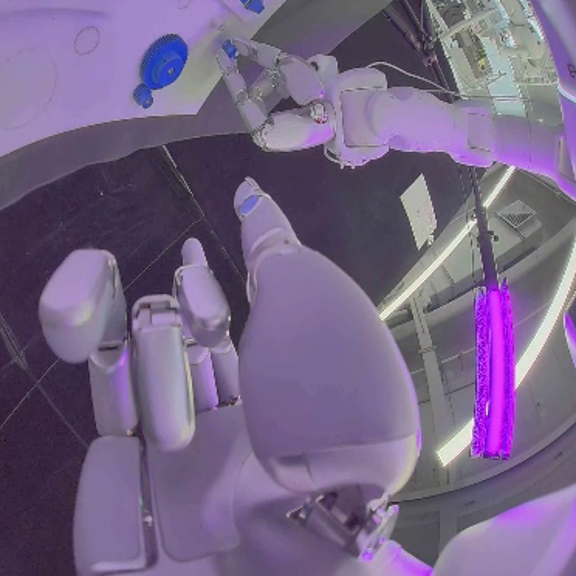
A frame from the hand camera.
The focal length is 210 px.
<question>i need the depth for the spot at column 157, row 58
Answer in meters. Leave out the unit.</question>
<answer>0.137</answer>
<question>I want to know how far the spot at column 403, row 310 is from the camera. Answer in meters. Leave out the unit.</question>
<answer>2.723</answer>
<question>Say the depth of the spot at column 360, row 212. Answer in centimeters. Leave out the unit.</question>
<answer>99.0</answer>
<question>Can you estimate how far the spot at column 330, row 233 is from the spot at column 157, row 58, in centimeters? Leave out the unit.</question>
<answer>93.1</answer>
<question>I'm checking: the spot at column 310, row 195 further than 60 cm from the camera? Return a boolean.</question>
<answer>true</answer>
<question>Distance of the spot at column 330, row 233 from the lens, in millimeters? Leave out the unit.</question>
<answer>1004</answer>
